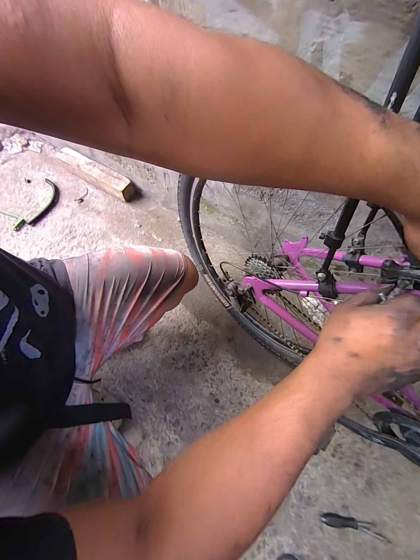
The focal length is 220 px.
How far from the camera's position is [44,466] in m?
0.329

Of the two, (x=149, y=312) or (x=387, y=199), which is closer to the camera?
(x=387, y=199)

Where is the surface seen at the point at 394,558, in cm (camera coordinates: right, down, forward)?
(48.8, 73.5, 56.8)

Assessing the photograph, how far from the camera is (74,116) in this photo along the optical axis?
15.0 centimetres

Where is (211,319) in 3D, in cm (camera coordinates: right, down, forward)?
(0.6, 14.6, 80.0)

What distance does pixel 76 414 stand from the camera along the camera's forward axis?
0.380 metres

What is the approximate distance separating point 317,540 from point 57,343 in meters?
0.836

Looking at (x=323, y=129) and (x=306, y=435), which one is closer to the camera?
(x=323, y=129)

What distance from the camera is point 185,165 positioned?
0.189 meters

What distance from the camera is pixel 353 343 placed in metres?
0.233

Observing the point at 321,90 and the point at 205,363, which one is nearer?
the point at 321,90

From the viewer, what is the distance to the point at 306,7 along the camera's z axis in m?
0.324

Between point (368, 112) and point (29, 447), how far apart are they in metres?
0.568

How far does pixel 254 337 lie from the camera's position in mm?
757

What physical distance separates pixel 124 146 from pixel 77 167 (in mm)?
1037

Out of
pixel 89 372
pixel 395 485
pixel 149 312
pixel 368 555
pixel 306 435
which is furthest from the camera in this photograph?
pixel 395 485

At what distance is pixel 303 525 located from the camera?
588 millimetres

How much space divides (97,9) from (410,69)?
0.214 meters

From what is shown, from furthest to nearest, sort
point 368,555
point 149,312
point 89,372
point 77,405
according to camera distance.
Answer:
point 368,555 → point 149,312 → point 89,372 → point 77,405

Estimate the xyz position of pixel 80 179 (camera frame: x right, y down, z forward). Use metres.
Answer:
(-0.624, -0.483, 1.033)

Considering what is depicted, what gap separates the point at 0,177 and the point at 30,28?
1.340 metres

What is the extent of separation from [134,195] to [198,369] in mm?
819

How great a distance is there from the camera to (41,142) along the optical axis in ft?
3.586
